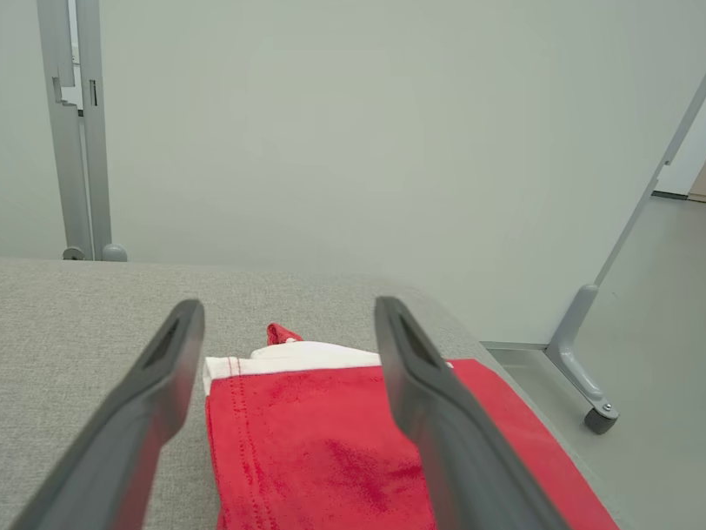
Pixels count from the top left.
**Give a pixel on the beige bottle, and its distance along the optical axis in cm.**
beige bottle not found

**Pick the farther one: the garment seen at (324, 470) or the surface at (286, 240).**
the surface at (286, 240)

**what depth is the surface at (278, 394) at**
21.1 cm

